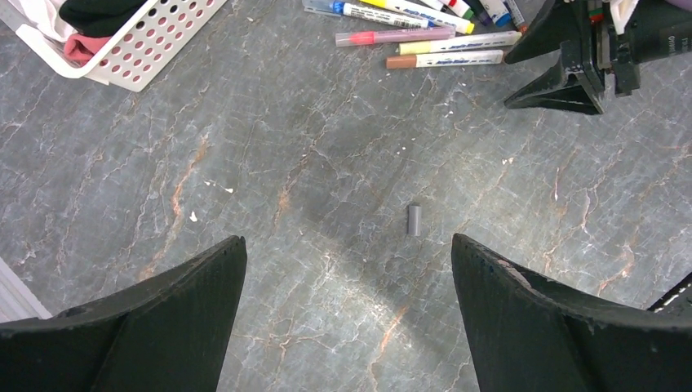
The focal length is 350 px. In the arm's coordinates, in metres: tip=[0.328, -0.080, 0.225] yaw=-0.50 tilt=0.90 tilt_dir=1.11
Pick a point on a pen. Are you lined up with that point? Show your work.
Pen: pixel (438, 33)
Spot straight below the gripper: (360, 218)
Error right in the picture ~ 0.081 m
Error up in the picture ~ 0.182 m
Picture right, in the arm's axes = (cos(yaw), sin(yaw)) = (cos(-0.50), sin(-0.50)) = (0.878, -0.479)
Picture up, in the arm's axes = (-sin(yaw), cos(yaw)) = (0.479, 0.878)
Move = error right * picture right + error up * picture up = 0.081 * (0.878, -0.479) + 0.182 * (0.479, 0.878) = (0.158, 0.121) m
Goal = tip + move = (0.328, -0.080) + (0.158, 0.121) = (0.486, 0.041) m
Distance to move = sqrt(0.158**2 + 0.121**2) = 0.199 m
Lined up (within 0.02 m)? 0.199 >= 0.02, so no
